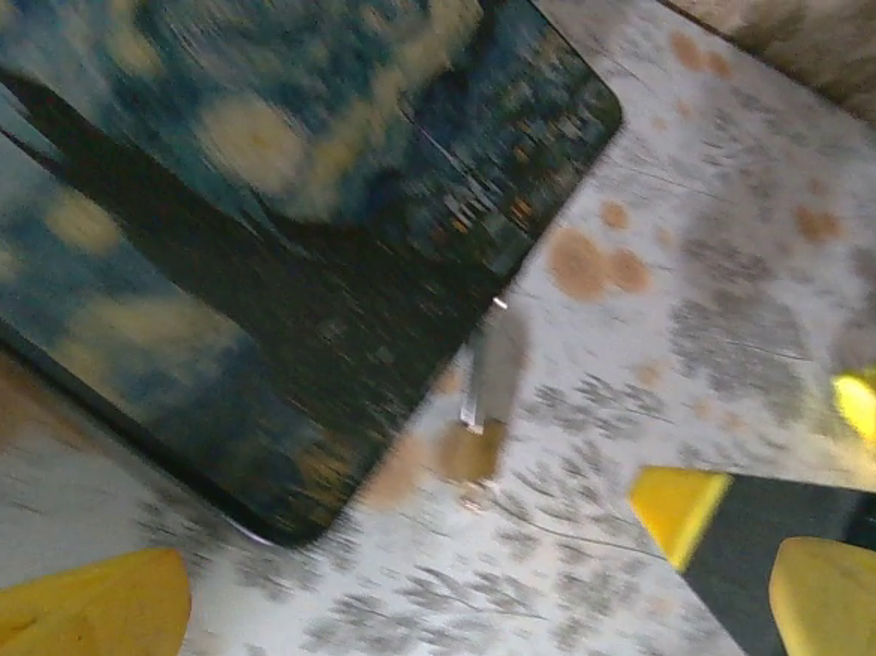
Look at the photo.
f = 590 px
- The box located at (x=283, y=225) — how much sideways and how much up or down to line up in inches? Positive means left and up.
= 2.2, 1.3
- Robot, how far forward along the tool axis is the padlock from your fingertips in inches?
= 6.4
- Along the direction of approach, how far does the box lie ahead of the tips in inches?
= 4.0
